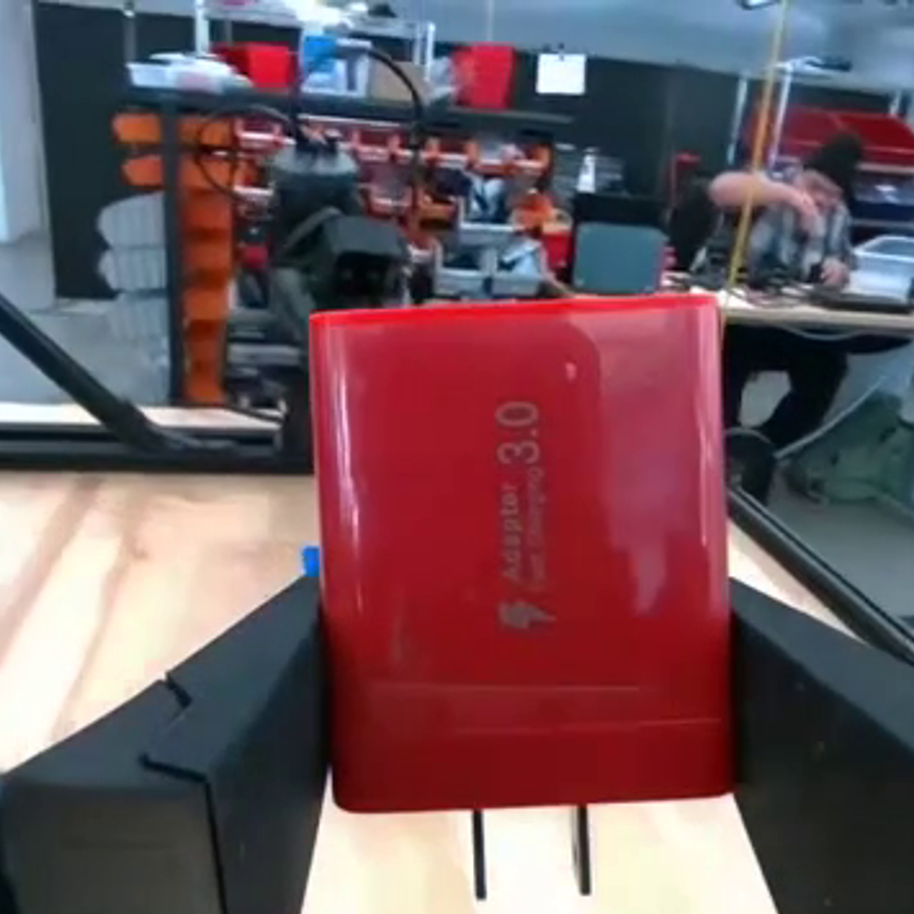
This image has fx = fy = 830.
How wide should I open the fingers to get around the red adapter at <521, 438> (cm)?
Approximately 4.3 centimetres.
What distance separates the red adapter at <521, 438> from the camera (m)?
Looks like 0.086 metres.
